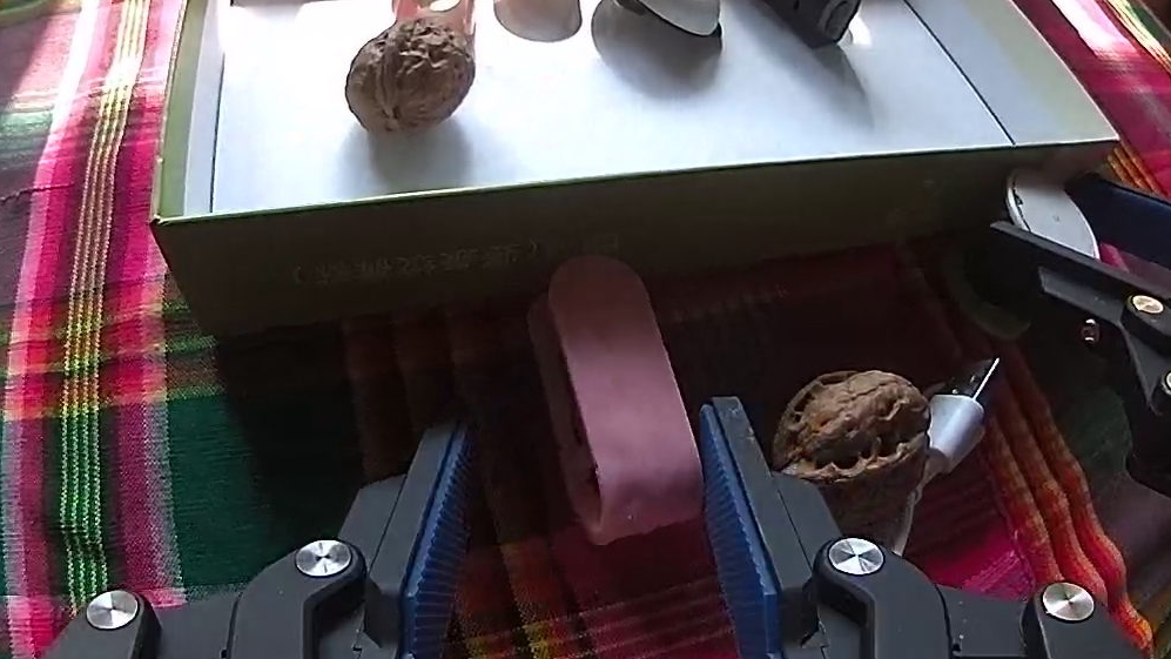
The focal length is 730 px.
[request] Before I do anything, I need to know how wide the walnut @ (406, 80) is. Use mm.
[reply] Around 29 millimeters, I'd say.
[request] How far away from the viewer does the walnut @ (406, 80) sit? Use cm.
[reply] Somewhere near 14.8 centimeters.
